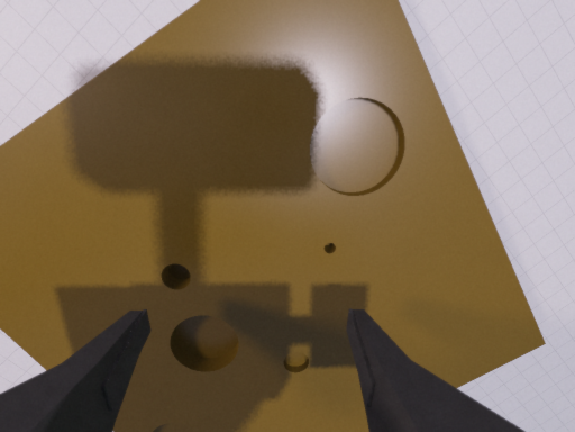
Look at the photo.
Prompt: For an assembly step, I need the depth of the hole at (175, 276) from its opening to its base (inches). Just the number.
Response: 0.4

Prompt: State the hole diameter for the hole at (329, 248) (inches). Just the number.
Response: 0.2

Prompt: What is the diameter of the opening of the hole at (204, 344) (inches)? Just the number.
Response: 1.2

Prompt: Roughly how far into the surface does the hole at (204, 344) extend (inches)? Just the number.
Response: 0.3

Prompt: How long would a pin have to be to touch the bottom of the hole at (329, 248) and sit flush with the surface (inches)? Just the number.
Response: 0.3

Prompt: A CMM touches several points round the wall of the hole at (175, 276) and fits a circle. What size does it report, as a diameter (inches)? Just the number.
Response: 0.5

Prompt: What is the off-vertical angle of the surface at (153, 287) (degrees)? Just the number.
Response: 90

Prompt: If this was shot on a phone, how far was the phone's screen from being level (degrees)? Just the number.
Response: 18

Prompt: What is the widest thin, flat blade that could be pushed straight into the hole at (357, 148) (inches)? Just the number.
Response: 1.4

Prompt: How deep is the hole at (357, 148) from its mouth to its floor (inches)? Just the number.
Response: 0.2

